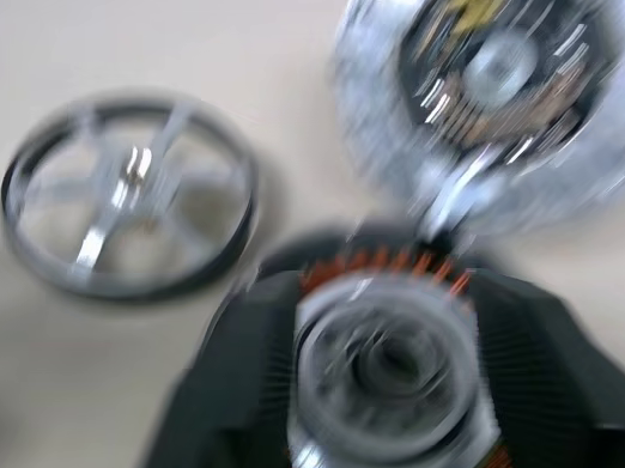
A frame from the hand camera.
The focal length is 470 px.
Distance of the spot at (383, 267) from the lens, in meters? 0.140 m
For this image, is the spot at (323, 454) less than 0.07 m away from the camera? no
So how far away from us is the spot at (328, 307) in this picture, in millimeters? 131 mm
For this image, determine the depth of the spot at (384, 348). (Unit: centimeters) 12.2 cm
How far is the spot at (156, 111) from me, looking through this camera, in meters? 0.183 m
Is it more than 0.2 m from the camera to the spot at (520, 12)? no
